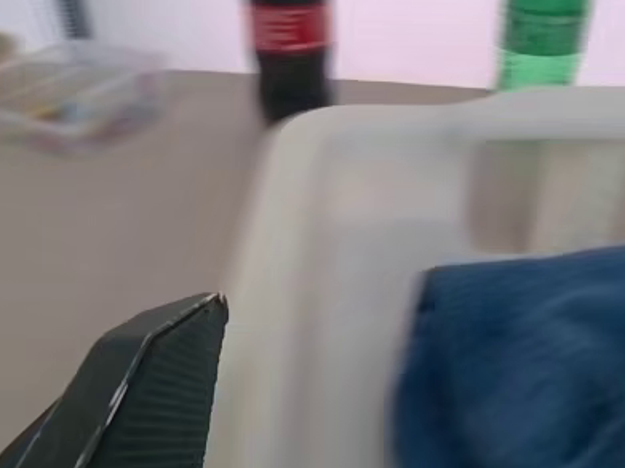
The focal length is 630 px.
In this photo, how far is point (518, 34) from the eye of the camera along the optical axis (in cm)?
40.4

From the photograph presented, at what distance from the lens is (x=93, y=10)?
2.693 feet

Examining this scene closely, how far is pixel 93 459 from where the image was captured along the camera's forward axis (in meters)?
0.063

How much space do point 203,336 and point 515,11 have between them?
1.239 ft

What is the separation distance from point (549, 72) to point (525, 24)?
0.037 metres

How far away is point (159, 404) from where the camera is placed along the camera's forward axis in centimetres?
7.6

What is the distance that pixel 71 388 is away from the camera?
71mm

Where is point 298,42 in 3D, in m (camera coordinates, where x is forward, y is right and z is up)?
(0.470, -0.010, 0.141)

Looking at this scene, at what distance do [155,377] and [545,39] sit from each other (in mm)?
391

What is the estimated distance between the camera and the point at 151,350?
7.5cm

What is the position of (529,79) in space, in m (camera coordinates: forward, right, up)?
(0.416, 0.147, 0.105)

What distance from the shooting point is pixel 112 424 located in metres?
0.066

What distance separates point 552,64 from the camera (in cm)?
40.6

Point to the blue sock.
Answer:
(560, 408)
